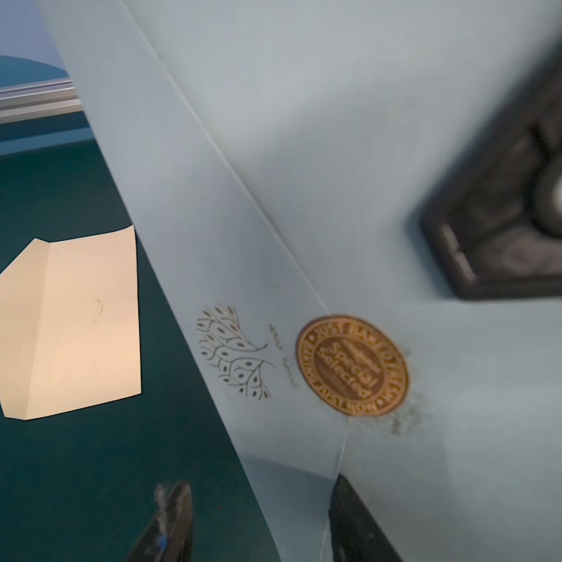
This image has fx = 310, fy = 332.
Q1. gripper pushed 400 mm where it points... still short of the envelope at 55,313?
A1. no

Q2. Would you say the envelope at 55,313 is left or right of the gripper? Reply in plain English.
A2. The side of the gripper that the envelope at 55,313 is on is the left.

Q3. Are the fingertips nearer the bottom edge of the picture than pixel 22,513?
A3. No.

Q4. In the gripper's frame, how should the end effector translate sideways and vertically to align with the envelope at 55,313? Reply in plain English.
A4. In the gripper frame, pointing the fingers straight at the envelope at 55,313 calls for a shift of 229 mm left and 78 mm down.

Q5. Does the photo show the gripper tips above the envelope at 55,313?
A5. No.

